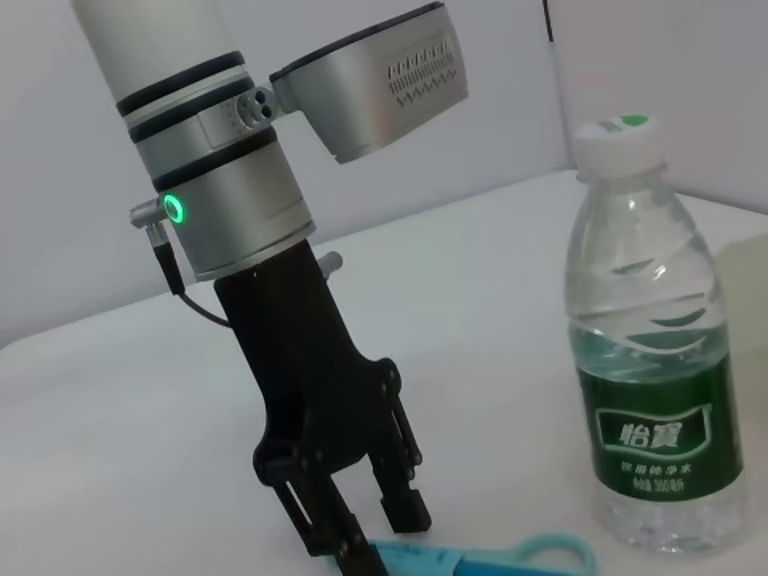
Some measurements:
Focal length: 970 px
Q1. So how long's the bottle at (648, 335) in mm? No need to be exact.
A1. Lengthwise, the bottle at (648, 335) comes in at around 181 mm.

Q2. How far does the scissors at (496, 573) lie from the point of view of this shot in mm? No need to be exact.
A2. From the lens, the scissors at (496, 573) is about 414 mm away.

Q3. Report the depth value at the bottle at (648, 335). In mm, please. No need to be exact.
A3. The bottle at (648, 335) lies at roughly 379 mm from the camera.

